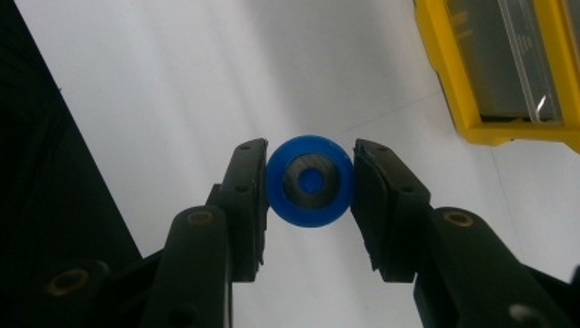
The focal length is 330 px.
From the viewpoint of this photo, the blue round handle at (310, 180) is 89 millimeters away.
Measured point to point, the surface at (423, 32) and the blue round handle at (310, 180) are 263 millimeters apart.
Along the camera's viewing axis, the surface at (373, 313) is 329 millimeters out.
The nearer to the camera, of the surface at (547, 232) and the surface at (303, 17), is the surface at (303, 17).
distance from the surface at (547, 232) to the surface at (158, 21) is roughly 431 millimeters
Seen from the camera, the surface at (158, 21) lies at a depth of 266 millimeters.
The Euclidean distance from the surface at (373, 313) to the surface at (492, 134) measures 202 millimeters.
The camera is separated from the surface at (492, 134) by 262 millimeters.
